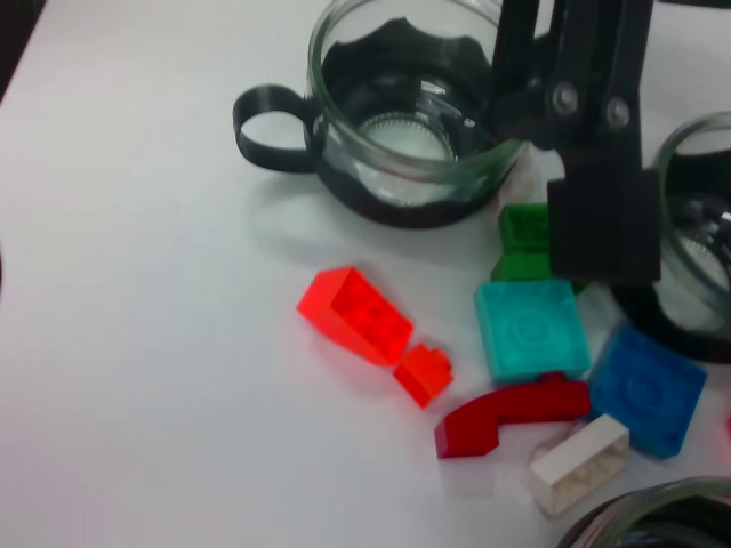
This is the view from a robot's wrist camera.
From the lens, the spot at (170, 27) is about 26.8 centimeters away.
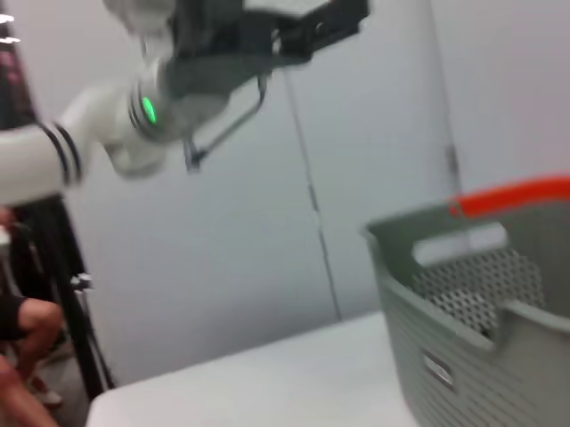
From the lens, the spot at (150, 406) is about 69.1 centimeters away.
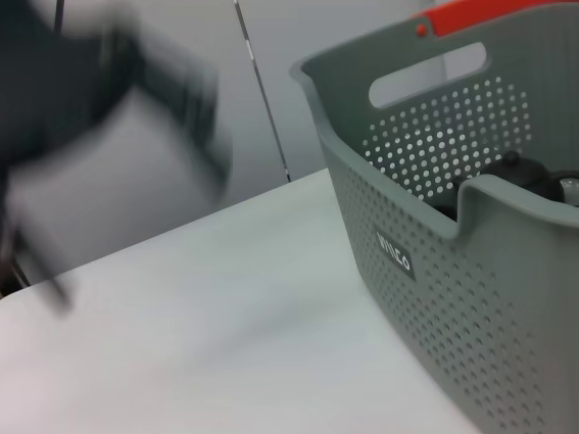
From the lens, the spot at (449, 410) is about 39.6 centimeters away.
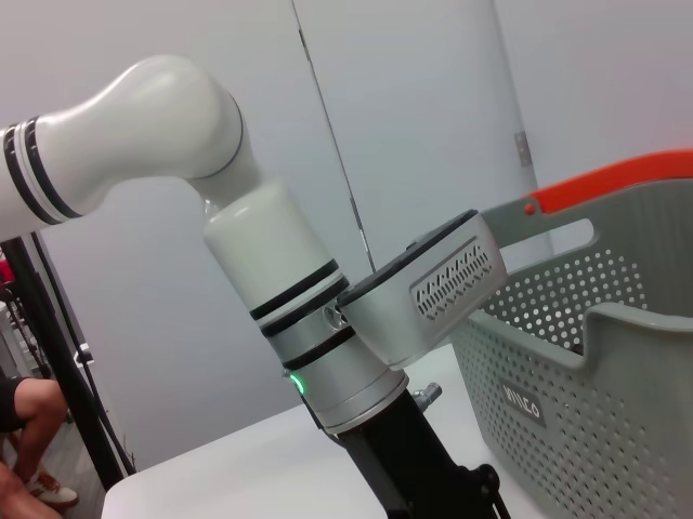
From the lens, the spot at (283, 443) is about 70.7 centimeters away.
